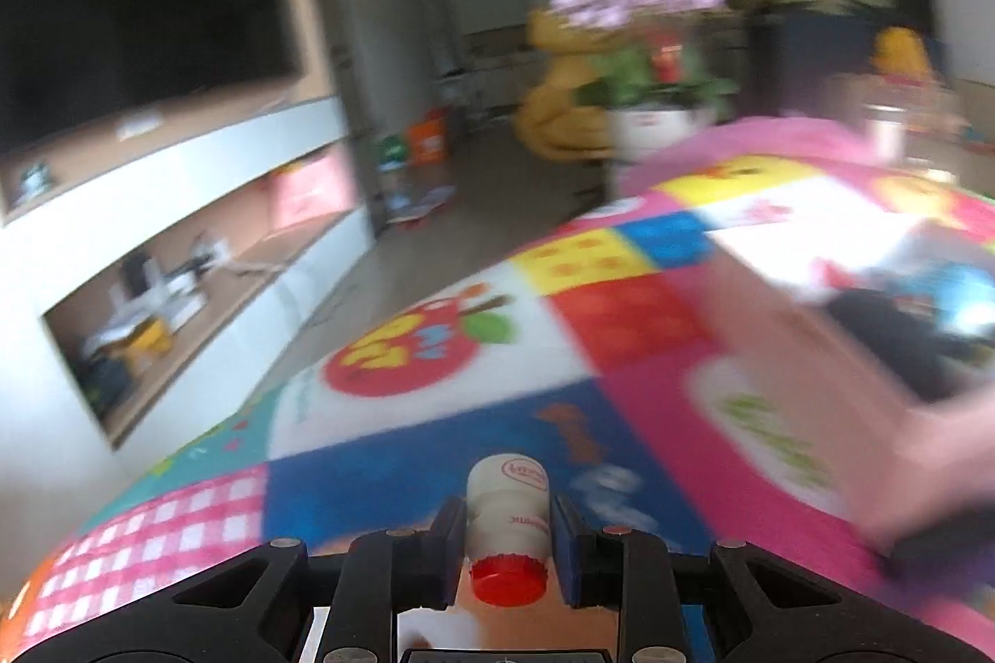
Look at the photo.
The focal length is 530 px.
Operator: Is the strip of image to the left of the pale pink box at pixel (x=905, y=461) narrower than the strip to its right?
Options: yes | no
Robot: no
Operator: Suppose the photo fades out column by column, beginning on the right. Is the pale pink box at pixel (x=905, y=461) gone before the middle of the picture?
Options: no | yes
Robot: yes
